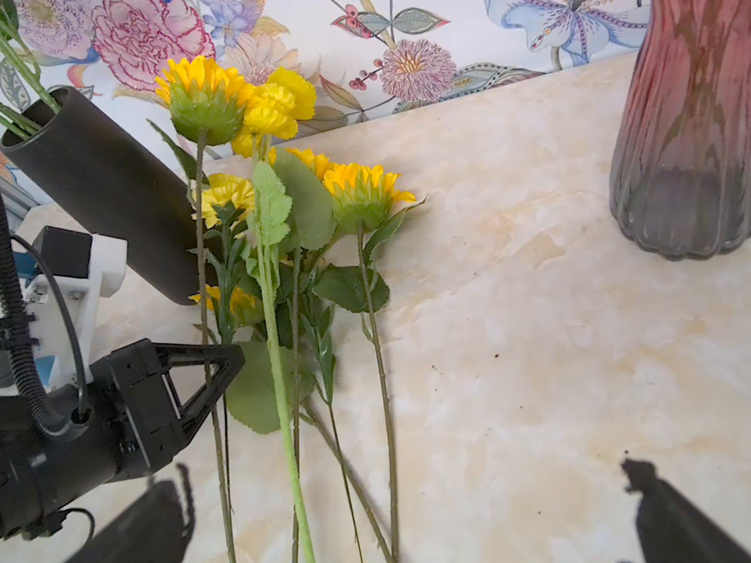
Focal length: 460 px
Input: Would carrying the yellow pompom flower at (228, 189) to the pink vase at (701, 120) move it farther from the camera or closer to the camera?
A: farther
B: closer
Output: B
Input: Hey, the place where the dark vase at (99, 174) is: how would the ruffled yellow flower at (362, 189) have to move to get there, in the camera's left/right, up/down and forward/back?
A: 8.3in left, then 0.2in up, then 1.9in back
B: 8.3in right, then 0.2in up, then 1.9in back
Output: A
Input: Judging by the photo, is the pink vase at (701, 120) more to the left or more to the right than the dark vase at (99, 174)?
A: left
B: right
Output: B
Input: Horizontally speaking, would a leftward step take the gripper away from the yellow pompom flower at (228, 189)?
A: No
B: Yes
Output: A
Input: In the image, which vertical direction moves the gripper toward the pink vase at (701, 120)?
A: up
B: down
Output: A
